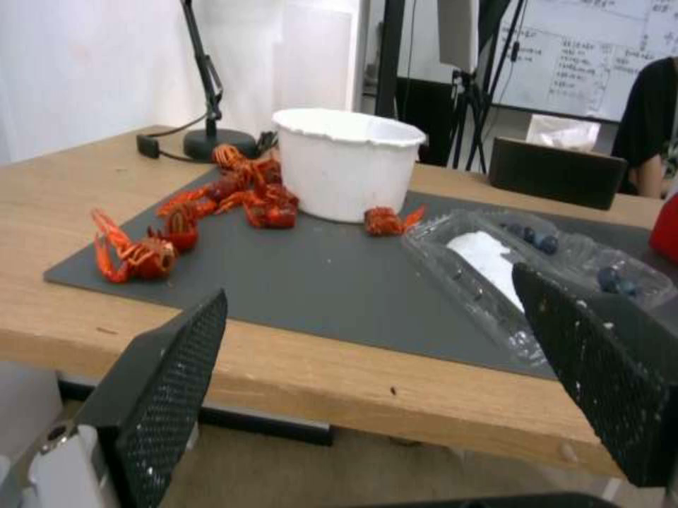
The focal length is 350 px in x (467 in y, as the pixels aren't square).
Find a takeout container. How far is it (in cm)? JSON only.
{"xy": [347, 161], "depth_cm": 43.3}
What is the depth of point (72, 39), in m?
0.828
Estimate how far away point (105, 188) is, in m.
0.494
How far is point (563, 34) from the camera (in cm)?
229.1
